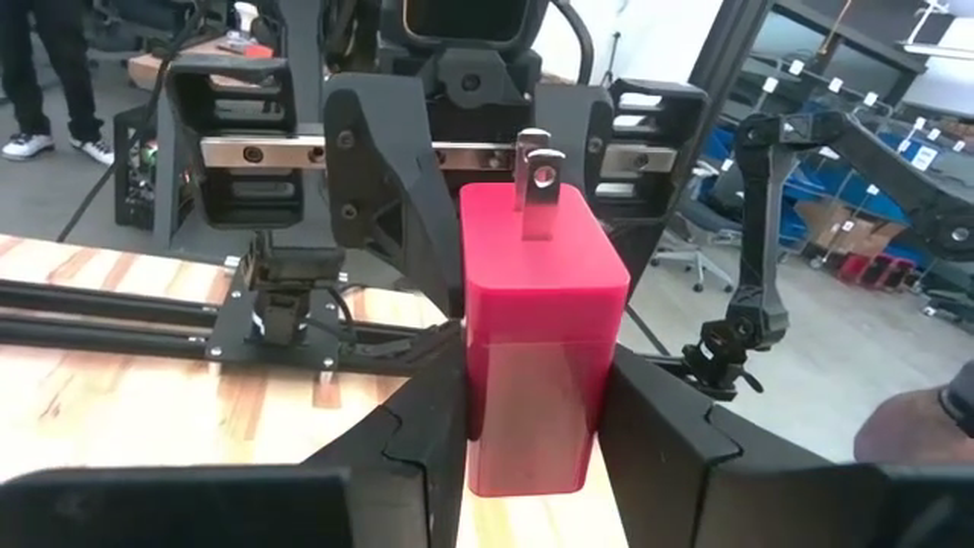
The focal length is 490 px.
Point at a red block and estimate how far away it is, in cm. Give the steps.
Pixel: (545, 283)
Endpoints: (468, 340), (616, 336)
Span in the image = sqrt((616 - 468)**2 + (340 - 336)**2) = 148 px
Physical span ~ 2.6 cm
Distance = focal length * physical span / span in the image = 490 * 2.6 / 148 = 8.6 cm
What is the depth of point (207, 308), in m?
0.54
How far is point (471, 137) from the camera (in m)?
0.18
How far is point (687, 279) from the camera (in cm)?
382.4
